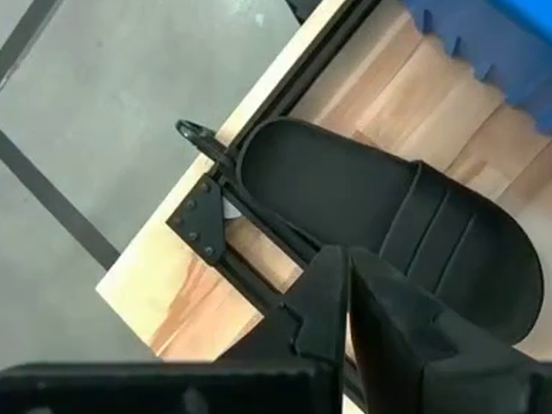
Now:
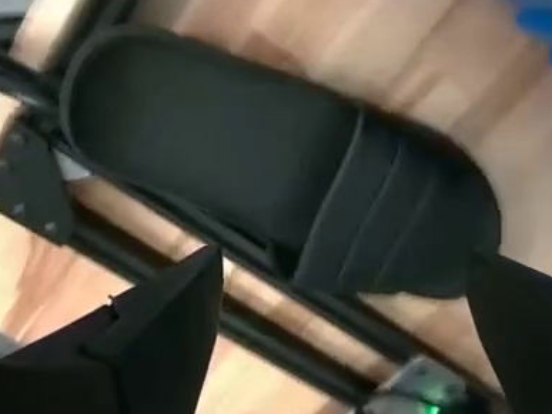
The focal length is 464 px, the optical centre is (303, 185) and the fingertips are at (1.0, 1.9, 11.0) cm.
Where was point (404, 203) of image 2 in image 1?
[452, 231]
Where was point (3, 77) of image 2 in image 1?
[210, 146]
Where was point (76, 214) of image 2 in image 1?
[225, 245]
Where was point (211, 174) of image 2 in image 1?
[319, 210]
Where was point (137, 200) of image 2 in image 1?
[265, 235]
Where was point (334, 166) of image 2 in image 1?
[399, 202]
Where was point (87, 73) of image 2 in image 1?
[258, 140]
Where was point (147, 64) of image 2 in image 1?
[292, 141]
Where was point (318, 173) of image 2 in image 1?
[392, 214]
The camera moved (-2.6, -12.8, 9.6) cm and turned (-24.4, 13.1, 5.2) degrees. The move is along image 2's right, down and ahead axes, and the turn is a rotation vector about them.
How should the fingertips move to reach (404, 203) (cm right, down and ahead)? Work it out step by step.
Match in image 1: (452, 231)
Lens distortion: small
Without the rotation = (452, 231) rotated by (24.4, -13.1, -5.2) degrees = (339, 20)
Parallax in y = 20 - 203 = -183 px
Pixels from centre = 20 - 185 = -165 px
Depth = (focal length * move down - pixels from centre * move ahead) / parallax = (464 * (-12.8) - (-165) * 9.6) / (-183) = (-5939.2 - (-1584)) / (-183) = -4355.2 / (-183) = 23.8 cm
Right of the camera = (x - centre x) * depth / focal length = (404 - 303) * 23.8 / 464 = 5.2 cm
Down from the camera = (y - centre y) * depth / focal length = (203 - 185) * 23.8 / 464 = 0.9 cm
Offset = (right, down, depth) - fingertips = (5.2, 0.9, 23.8) - (1.0, 1.9, 11.0) = (4.2, -1.0, 12.8) cm
Between the fingers? no
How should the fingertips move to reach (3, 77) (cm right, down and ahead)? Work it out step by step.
Match in image 1: (210, 146)
Lens distortion: small
Without the rotation = (210, 146) rotated by (24.4, -13.1, -5.2) degrees = (53, -72)
Parallax in y = -72 - 77 = -149 px
Pixels from centre = -72 - 185 = -257 px
Depth = (focal length * move down - pixels from centre * move ahead) / parallax = (464 * (-12.8) - (-257) * 9.6) / (-149) = (-5939.2 - (-2467.2)) / (-149) = -3472 / (-149) = 23.3 cm
Right of the camera ≈ -15.3 cm
Down from the camera ≈ -5.5 cm
Offset = (right, down, depth) - fingertips = (-15.3, -5.5, 23.3) - (1.0, 1.9, 11.0) = (-16.3, -7.4, 12.3) cm
Between the fingers? no
